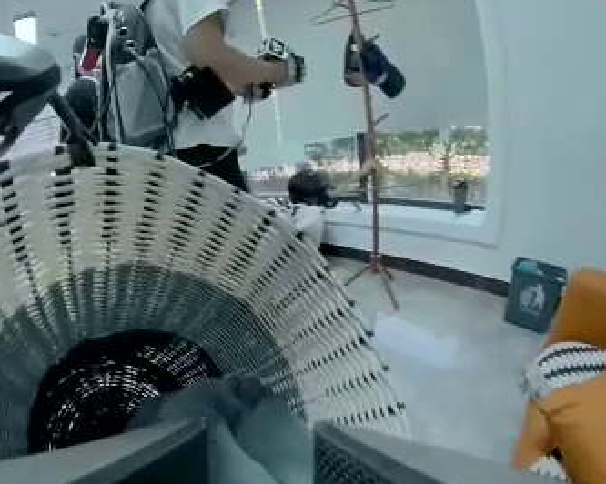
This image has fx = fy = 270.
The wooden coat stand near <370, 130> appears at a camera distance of 1.330 meters.
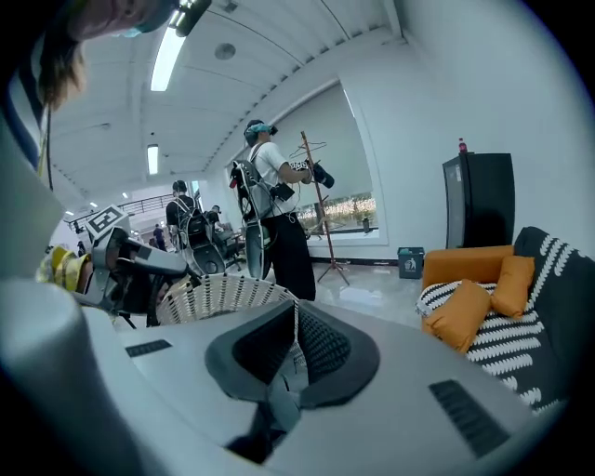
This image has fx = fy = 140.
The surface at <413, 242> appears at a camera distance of 1.211 meters.
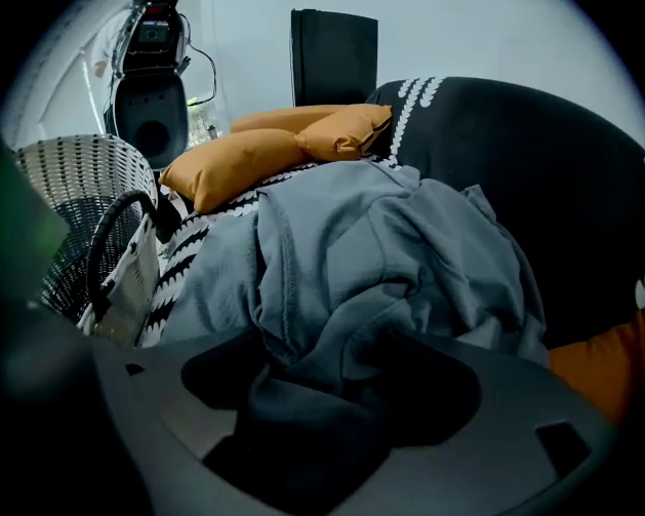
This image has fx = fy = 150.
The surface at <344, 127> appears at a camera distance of 0.275 meters.
